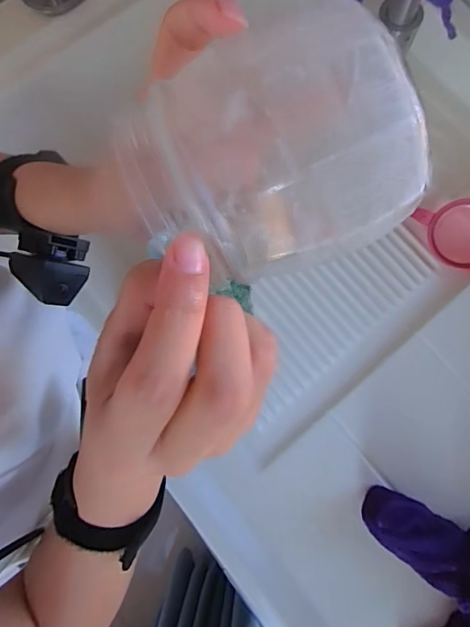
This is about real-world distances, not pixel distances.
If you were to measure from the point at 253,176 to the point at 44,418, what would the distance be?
0.884 ft

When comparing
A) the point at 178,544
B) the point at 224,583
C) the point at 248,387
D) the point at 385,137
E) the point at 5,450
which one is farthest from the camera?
the point at 178,544

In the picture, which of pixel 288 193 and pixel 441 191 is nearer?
pixel 288 193

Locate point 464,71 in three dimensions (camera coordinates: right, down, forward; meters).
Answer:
(0.269, -0.285, 0.441)

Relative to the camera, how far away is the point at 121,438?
0.136m

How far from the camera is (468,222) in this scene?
1.522ft

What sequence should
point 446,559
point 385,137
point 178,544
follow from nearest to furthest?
point 385,137 → point 446,559 → point 178,544

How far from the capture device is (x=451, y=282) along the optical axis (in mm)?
465

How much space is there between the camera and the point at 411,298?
0.474m

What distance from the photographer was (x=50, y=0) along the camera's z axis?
0.476 metres

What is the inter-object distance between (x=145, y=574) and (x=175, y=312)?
1.458 meters

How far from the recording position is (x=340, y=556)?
448mm

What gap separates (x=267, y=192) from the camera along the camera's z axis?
112 mm

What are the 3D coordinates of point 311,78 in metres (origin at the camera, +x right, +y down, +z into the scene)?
(0.020, -0.063, 0.102)

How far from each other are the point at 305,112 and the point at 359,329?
15.69 inches

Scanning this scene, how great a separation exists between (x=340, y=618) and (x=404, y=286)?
33.7 centimetres

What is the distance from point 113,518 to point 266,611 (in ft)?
0.948

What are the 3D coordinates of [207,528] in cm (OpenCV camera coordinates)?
(-2.5, 20.8, 45.1)

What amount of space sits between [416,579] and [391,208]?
44.9 centimetres

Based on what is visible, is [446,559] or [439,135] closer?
[446,559]

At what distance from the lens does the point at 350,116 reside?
0.335 ft

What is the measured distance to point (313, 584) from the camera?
44.4 centimetres

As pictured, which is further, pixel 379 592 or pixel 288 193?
pixel 379 592
